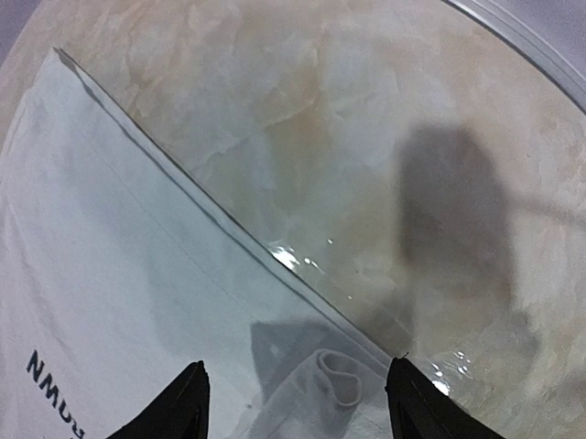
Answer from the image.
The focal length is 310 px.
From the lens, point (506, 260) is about 10.8 cm away.
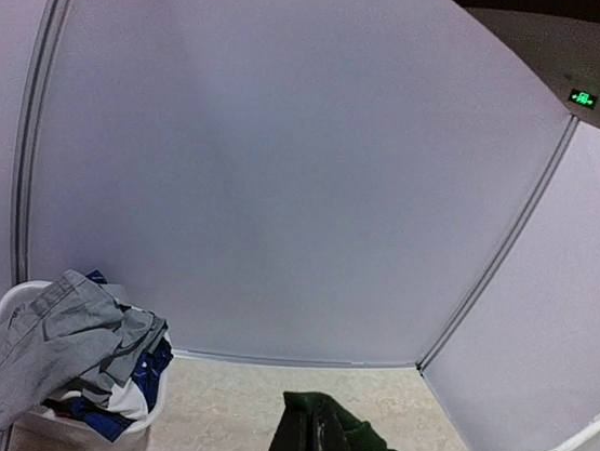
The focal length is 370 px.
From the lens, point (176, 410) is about 66.6 cm away.
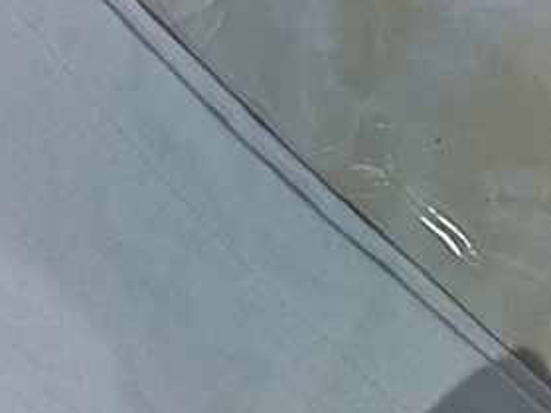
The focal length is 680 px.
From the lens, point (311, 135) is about 14.7 cm away.
